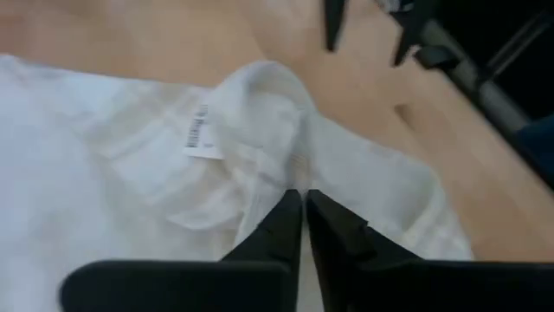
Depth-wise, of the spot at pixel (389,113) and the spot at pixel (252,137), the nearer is the spot at pixel (252,137).
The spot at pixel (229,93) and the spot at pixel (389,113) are one hundred fifty-four millimetres apart.
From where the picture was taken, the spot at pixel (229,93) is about one hundred eighty-two millimetres away.
